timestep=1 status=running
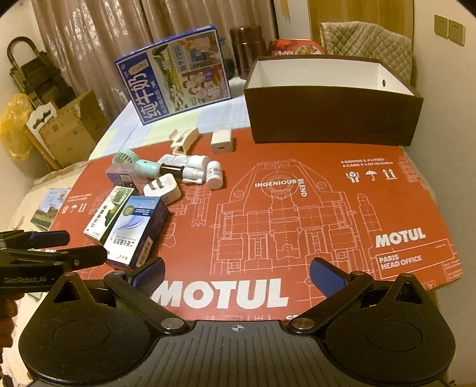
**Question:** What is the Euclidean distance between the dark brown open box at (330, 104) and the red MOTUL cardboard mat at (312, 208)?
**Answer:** 0.187 m

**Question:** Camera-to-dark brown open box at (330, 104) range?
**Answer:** 0.333 m

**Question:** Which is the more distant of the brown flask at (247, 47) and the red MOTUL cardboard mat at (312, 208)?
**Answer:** the brown flask

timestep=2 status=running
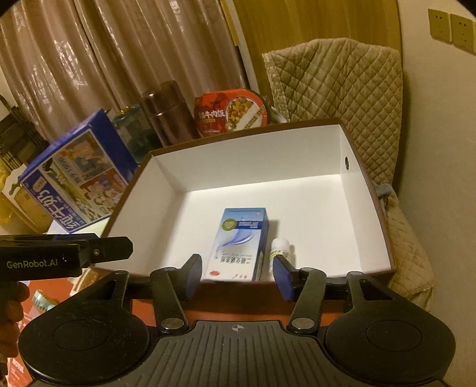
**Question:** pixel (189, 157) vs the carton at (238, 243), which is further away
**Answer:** pixel (189, 157)

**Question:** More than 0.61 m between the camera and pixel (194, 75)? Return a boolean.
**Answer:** true

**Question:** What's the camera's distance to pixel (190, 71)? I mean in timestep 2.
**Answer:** 1.193 m

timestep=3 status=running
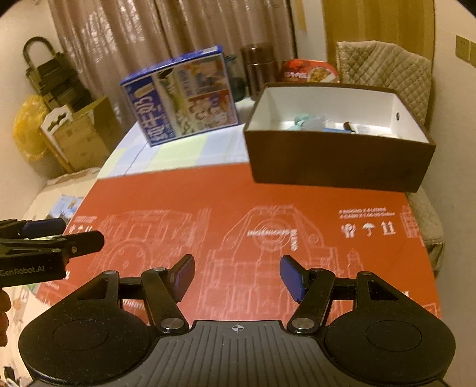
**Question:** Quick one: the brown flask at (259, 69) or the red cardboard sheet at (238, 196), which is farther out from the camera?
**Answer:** the brown flask

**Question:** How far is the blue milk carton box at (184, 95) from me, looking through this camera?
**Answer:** 0.518 m

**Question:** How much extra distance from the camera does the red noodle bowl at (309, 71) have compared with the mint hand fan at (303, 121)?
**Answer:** 0.100 m

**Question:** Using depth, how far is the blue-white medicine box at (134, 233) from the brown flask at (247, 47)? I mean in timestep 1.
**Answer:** 0.650 m

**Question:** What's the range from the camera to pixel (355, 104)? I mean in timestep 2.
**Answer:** 0.521 m

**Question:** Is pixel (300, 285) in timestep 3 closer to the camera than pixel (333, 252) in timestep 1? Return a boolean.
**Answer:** true

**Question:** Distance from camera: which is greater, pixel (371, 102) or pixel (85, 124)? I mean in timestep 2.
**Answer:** pixel (371, 102)

